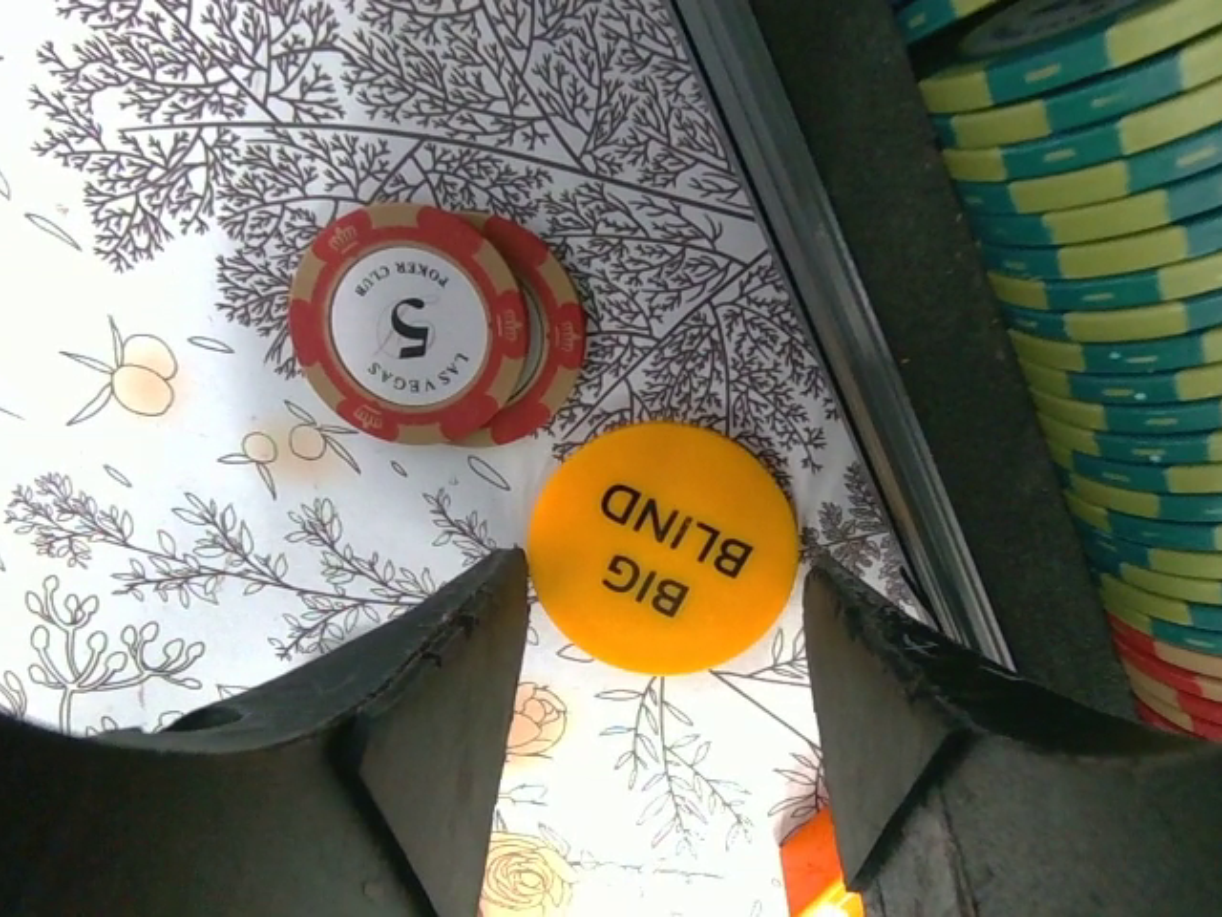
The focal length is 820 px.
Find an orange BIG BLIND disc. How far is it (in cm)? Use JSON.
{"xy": [665, 526], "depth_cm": 14.3}
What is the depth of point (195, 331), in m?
0.142
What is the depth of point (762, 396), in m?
0.143
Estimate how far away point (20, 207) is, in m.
0.137
